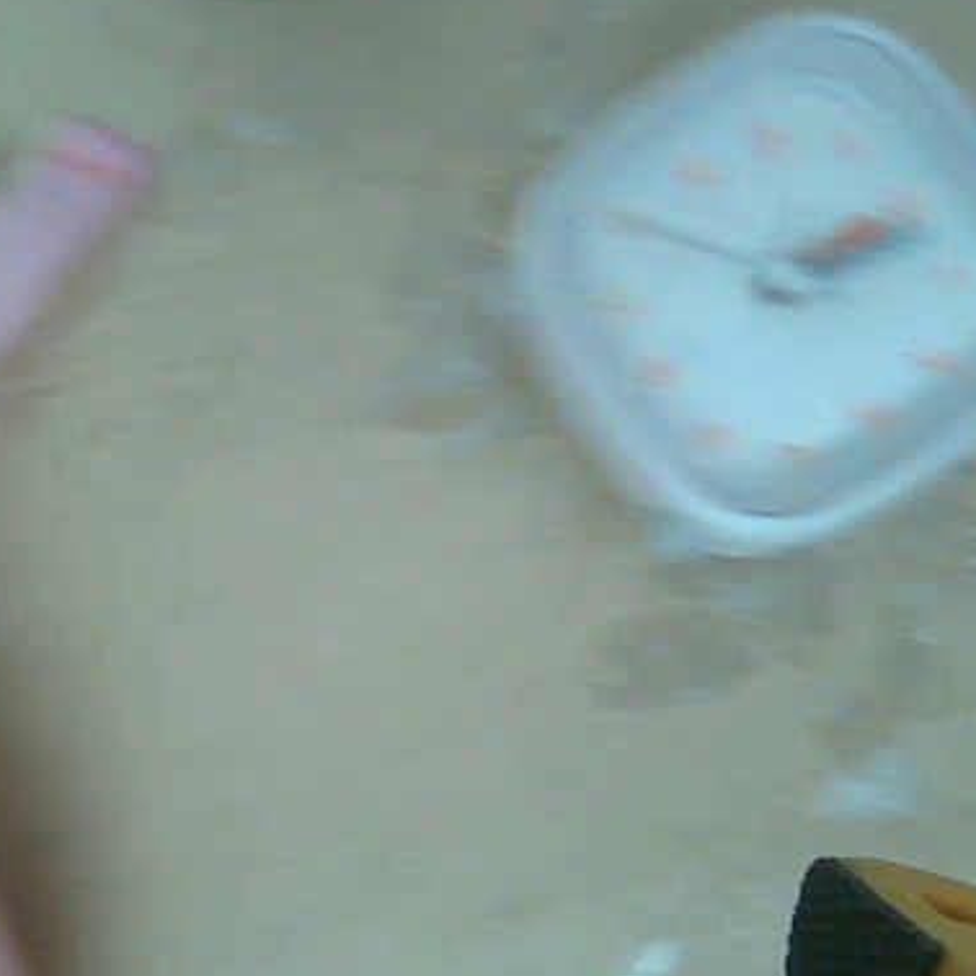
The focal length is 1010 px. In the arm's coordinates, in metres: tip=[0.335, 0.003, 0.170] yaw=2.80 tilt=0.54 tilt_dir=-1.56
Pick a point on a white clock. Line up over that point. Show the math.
White clock: at (793, 285)
Spot straight below the gripper: (520, 720)
Error right in the picture ≈ 0.055 m
Error up in the picture ≈ 0.086 m
Picture right, in the arm's axes = (cos(yaw), sin(yaw)) = (cos(2.80), sin(2.80)) = (-0.942, 0.335)
Picture up, in the arm's axes = (-sin(yaw), cos(yaw)) = (-0.335, -0.942)
Move = error right × picture right + error up × picture up = 0.055 × (-0.942, 0.335) + 0.086 × (-0.335, -0.942) = (-0.081, -0.063) m
Goal = tip + move = (0.335, 0.003) + (-0.081, -0.063) = (0.254, -0.060) m
Distance to move = √((-0.081)² + (-0.063)²) = 0.103 m
Lined up to begin with (within 0.02 m)? 0.103 ≥ 0.02, so no
